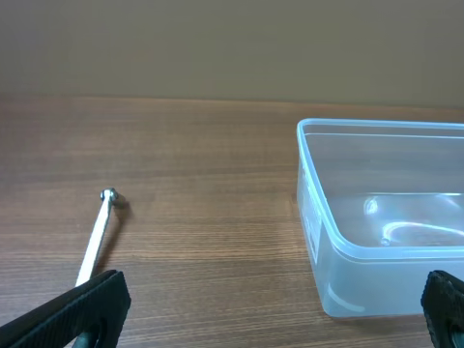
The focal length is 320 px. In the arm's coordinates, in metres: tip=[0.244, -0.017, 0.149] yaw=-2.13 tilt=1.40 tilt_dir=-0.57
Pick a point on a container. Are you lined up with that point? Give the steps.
Container: pixel (452, 197)
Going straight down, the gripper lands: below the image
Gap right in the image ≈ 0.240 m
Gap up in the image ≈ 0.254 m
Image right, in the arm's axes = (cos(yaw), sin(yaw)) = (cos(-2.13), sin(-2.13)) = (-0.531, -0.848)
Image up, in the arm's axes = (-sin(yaw), cos(yaw)) = (0.848, -0.531)
Move = gap right × image right + gap up × image up = 0.240 × (-0.531, -0.848) + 0.254 × (0.848, -0.531) = (0.088, -0.338) m
New position = tip + move = (0.244, -0.017) + (0.088, -0.338) = (0.332, -0.355) m
Distance to move = √(0.088² + (-0.338)²) = 0.349 m
Lined up (within 0.02 m)? 0.349 ≥ 0.02, so no
